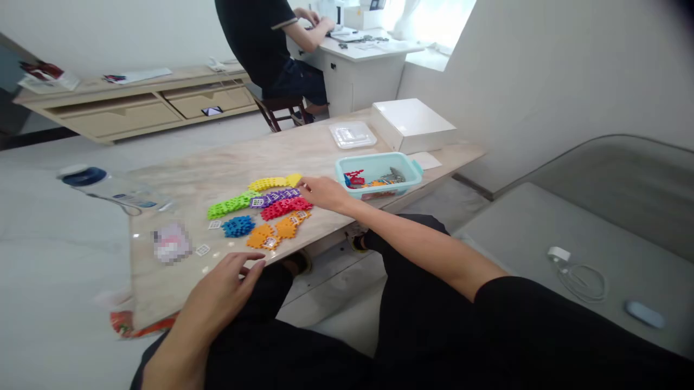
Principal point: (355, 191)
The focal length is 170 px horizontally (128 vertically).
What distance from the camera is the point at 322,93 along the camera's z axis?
45.03 inches

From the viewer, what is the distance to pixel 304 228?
524mm

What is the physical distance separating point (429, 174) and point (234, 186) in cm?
72.3

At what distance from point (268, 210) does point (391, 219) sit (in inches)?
16.51

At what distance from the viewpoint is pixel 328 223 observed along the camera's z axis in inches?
21.31

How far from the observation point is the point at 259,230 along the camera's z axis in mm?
512

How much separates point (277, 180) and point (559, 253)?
998mm

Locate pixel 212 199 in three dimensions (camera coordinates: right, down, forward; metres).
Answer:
(-0.483, 0.036, 0.579)

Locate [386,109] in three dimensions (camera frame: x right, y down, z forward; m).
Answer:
(0.134, -0.481, 0.758)

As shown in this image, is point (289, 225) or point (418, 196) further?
point (418, 196)

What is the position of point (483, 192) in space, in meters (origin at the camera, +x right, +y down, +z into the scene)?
(0.854, 0.006, 1.143)

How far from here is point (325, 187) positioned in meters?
0.371

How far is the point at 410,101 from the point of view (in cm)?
80.3

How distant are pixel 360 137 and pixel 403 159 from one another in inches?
12.94

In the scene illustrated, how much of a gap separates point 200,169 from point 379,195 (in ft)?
2.216

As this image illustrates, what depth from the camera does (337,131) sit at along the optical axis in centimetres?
83.0

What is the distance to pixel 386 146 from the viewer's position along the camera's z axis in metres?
0.794

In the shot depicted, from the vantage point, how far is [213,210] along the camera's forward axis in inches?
21.56

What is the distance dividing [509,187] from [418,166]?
73.3 centimetres
